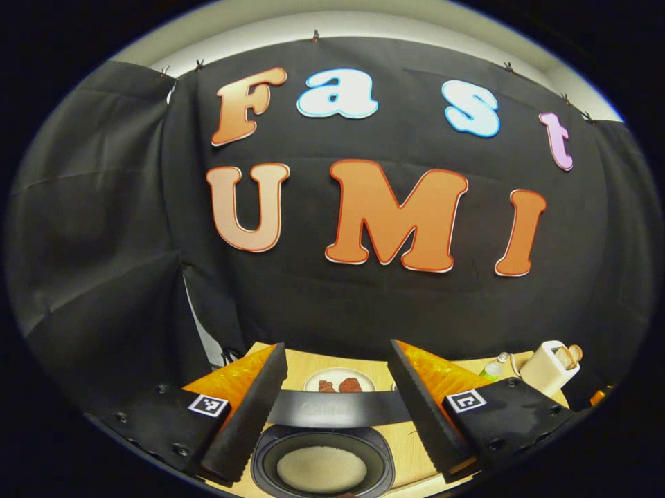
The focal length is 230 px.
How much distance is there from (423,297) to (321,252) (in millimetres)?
330

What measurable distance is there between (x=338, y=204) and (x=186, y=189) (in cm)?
60.4

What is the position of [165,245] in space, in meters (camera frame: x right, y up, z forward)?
(-0.666, 0.017, 0.699)

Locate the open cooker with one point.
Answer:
[322,465]

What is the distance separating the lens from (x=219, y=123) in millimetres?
590

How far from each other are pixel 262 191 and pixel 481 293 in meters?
0.745

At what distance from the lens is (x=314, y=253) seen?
63.0 cm

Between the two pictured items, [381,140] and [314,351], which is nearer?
[381,140]

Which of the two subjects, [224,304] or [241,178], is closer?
[241,178]

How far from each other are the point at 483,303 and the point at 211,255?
1003 mm

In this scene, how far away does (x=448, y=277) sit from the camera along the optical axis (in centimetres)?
55.0

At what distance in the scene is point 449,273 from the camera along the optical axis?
54.7 cm

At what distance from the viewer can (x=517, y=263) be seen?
48.8cm

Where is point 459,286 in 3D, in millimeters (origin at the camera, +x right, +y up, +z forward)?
(362, -121, 547)

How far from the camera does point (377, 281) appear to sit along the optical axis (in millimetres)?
605

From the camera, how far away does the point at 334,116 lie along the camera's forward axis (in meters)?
0.514

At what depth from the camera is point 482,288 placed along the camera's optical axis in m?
0.532

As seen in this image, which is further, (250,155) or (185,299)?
(185,299)
